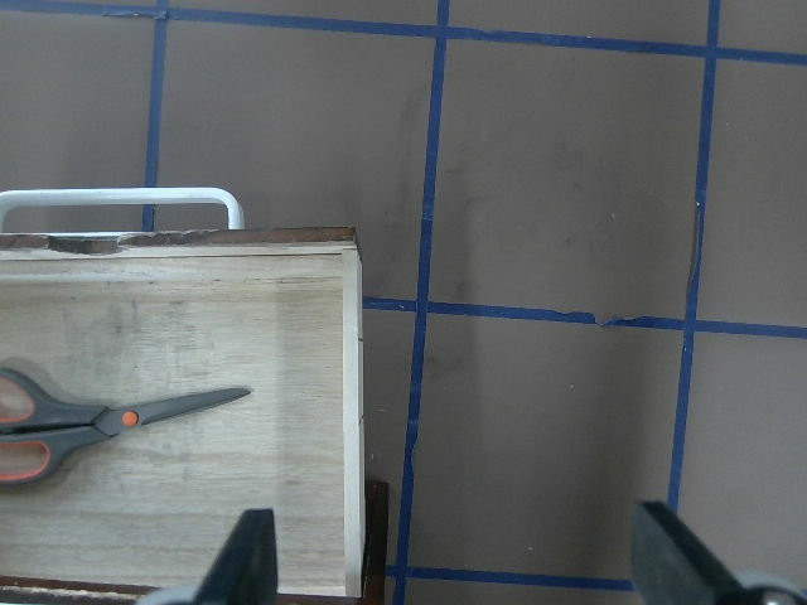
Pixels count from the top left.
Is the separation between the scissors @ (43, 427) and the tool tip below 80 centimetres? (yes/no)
yes

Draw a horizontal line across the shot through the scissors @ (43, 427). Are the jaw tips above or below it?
below

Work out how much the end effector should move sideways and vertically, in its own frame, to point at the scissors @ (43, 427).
left by 25.1 centimetres, down by 4.4 centimetres

